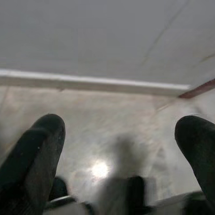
<question>What depth does the camera see the floor at pixel (99, 169) at?</question>
<answer>0.639 m</answer>
<question>What depth does the camera see the surface at (71, 162) at?</question>
<answer>0.621 m</answer>
<question>How far apart are the surface at (126, 129) and the floor at pixel (99, 169) in real space, point to point?</question>
<answer>0.180 m</answer>
<question>Find the real distance, not the image one, between the surface at (170, 8) and the surface at (71, 162).</question>
<answer>0.528 m</answer>
<question>Please determine how far apart the surface at (148, 159) and the surface at (176, 17) are.</question>
<answer>0.506 m</answer>
<question>quick q: the surface at (194, 31) farther from cam than the surface at (202, 77)? (Y/N)</question>
<answer>N</answer>
<question>What's the camera depth reading for the surface at (170, 8)?</question>
<answer>0.344 m</answer>
<question>Find the distance between the surface at (126, 129) and the camera.</question>
<answer>0.705 m</answer>
